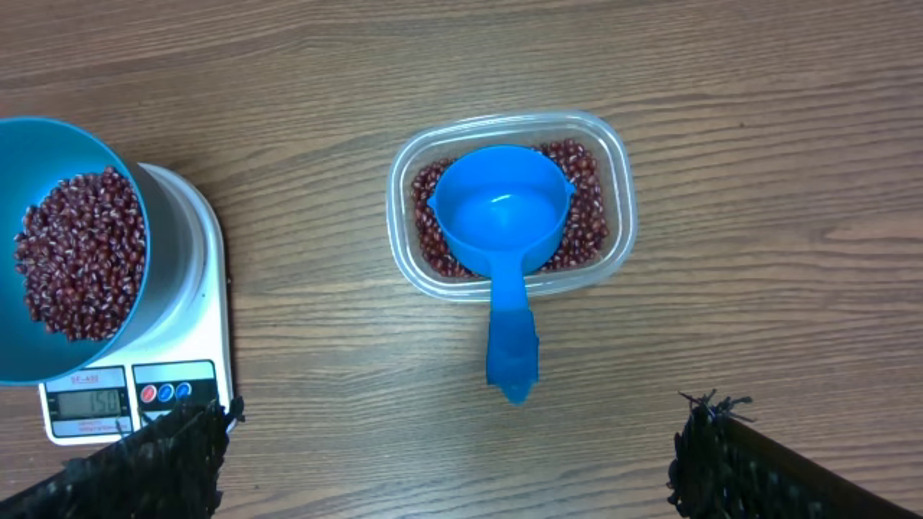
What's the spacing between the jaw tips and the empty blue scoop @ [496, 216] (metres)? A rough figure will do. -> About 0.25m
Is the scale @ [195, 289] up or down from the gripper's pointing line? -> Down
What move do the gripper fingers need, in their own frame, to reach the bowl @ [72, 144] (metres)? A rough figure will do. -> 0.27m to the left; 0.01m up; 0.25m forward
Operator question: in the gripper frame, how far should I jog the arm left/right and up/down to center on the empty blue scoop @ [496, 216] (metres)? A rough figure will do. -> 0.03m to the right; 0.04m down
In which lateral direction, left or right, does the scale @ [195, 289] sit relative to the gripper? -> Left
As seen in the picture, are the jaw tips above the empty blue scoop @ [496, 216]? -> No
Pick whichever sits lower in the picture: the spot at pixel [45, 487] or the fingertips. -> The spot at pixel [45, 487]
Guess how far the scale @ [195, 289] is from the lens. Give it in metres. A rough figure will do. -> About 0.36m
